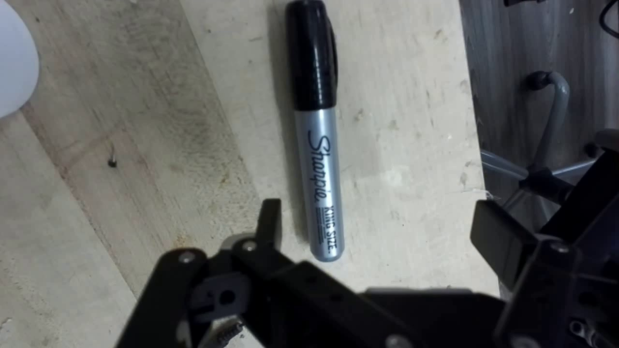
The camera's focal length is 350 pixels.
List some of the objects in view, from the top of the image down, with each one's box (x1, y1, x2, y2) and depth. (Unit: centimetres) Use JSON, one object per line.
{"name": "silver black Sharpie marker", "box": [286, 0, 344, 261], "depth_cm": 16.7}
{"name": "white round object", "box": [0, 0, 39, 117], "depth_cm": 15.7}
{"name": "office chair", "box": [481, 71, 596, 221], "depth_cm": 111.1}

